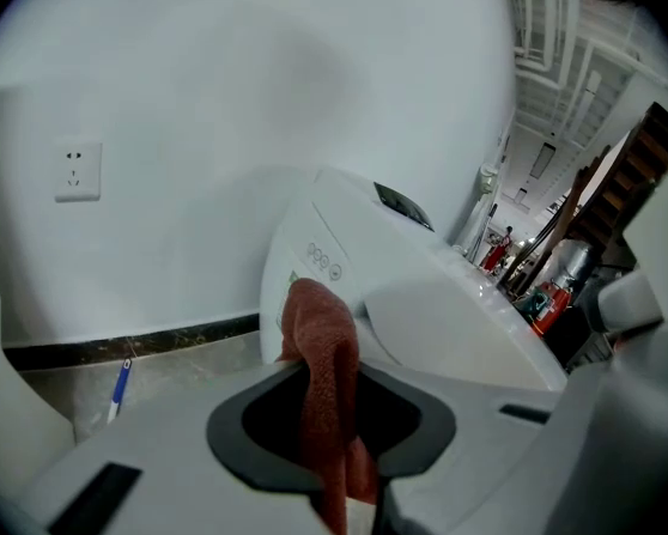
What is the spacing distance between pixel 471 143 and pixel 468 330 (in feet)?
4.452

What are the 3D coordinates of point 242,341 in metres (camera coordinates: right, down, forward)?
(-0.286, 0.232, 0.503)

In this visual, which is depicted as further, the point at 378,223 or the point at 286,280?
the point at 286,280

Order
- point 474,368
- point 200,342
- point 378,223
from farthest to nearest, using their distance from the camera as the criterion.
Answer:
1. point 200,342
2. point 378,223
3. point 474,368

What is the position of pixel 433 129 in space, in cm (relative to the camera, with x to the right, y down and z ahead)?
(38.6, -53.3, 55.4)

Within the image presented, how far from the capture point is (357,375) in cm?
8.9

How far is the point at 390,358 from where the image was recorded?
0.143 metres

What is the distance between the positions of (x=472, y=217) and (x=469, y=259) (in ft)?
2.853

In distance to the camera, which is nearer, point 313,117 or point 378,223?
point 378,223

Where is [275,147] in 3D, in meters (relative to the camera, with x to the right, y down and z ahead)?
(-0.105, -0.222, 0.291)

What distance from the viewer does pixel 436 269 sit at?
0.126 m

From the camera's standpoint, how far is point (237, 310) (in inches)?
18.05

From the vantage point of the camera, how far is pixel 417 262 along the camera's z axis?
13.4cm

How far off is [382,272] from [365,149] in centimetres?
41.8

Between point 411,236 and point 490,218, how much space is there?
5.739 feet

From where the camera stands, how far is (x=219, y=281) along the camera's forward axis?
0.371 metres

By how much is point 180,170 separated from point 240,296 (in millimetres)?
322

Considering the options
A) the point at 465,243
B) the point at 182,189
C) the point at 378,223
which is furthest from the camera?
the point at 465,243

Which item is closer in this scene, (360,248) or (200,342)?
(360,248)

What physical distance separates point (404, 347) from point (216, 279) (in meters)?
0.395

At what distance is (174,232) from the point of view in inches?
9.88

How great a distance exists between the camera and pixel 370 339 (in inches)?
6.16

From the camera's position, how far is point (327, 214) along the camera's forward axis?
201mm
